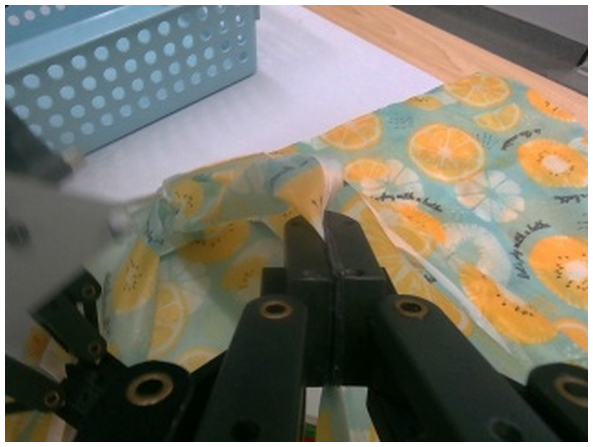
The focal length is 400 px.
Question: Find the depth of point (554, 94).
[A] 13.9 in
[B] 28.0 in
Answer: A

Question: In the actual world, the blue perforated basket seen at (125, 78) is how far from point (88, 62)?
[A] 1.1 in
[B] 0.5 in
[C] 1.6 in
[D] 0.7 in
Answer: A

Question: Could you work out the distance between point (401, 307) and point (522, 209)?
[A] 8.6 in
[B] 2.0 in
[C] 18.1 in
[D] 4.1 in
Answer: A

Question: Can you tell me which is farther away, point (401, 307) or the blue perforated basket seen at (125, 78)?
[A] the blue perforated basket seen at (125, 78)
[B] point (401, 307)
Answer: A

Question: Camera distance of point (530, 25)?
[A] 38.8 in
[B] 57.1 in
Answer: B

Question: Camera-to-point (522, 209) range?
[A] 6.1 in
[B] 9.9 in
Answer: B

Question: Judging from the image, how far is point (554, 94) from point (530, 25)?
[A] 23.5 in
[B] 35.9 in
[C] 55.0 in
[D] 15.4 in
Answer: C

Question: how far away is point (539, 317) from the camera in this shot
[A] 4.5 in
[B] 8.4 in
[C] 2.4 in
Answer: B

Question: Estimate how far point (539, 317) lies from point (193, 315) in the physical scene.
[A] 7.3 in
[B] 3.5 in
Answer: A

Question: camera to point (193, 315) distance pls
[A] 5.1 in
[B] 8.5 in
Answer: B

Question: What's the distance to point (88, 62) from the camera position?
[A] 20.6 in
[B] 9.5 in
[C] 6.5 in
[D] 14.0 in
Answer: B

